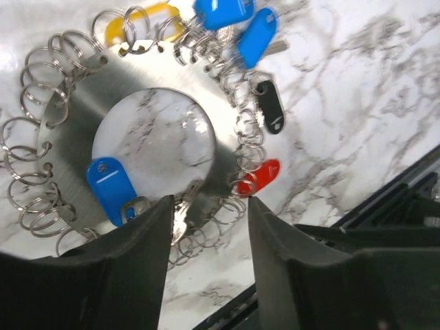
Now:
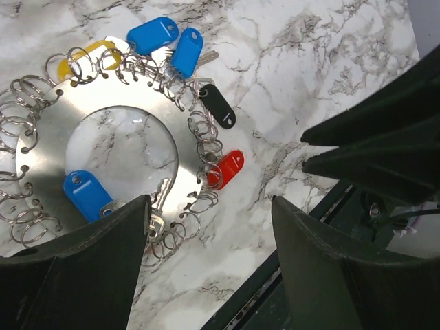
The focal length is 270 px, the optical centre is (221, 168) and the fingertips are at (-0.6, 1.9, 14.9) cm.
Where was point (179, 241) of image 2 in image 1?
[193, 245]
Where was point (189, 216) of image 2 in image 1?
[210, 223]
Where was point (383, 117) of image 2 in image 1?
out of view
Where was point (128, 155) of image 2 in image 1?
[163, 147]
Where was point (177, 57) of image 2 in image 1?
[244, 41]
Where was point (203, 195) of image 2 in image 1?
[229, 203]
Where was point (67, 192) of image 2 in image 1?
[90, 180]
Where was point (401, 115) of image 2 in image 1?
out of view
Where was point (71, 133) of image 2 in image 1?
[107, 111]
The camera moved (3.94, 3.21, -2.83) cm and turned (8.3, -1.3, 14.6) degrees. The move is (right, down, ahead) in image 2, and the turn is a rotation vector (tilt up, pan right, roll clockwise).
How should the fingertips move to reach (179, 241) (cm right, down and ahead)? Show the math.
Same point in image 1: (193, 245)
Lens distortion: small
Corrected for the turn = (193, 245) rotated by (-8.3, 1.3, -14.6) degrees = (224, 293)
Disparity in y = 293 - 241 = 52 px
Pixels from centre = 293 - 168 = 125 px
Depth = (focal length * move down - pixels from centre * move ahead) / disparity = (270 * 3.21 - 125 * (-2.83)) / 52 = (866.7 - (-353.75)) / 52 = 1220.45 / 52 = 23.5 cm
Right of the camera = (x - centre x) * depth / focal length = (179 - 221) * 23.5 / 270 = -3.7 cm
Down from the camera = (y - centre y) * depth / focal length = (241 - 168) * 23.5 / 270 = 6.4 cm
From the fingertips = (right, down, depth) - fingertips = (-3.7, 6.4, 23.5) - (-0.6, 1.9, 14.9) = (-3.1, 4.5, 8.6) cm
If I closed now, would that point be between the fingertips? no
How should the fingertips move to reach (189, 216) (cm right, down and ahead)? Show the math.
Same point in image 1: (210, 223)
Lens distortion: small
Corrected for the turn = (210, 223) rotated by (-8.3, 1.3, -14.6) degrees = (236, 265)
Disparity in y = 265 - 216 = 49 px
Pixels from centre = 265 - 168 = 97 px
Depth = (focal length * move down - pixels from centre * move ahead) / disparity = (270 * 3.21 - 97 * (-2.83)) / 49 = (866.7 - (-274.51)) / 49 = 1141.21 / 49 = 23.3 cm
Right of the camera = (x - centre x) * depth / focal length = (189 - 221) * 23.3 / 270 = -2.8 cm
Down from the camera = (y - centre y) * depth / focal length = (216 - 168) * 23.3 / 270 = 4.1 cm
From the fingertips = (right, down, depth) - fingertips = (-2.8, 4.1, 23.3) - (-0.6, 1.9, 14.9) = (-2.2, 2.2, 8.4) cm
If I closed now, would that point be between the fingertips? no
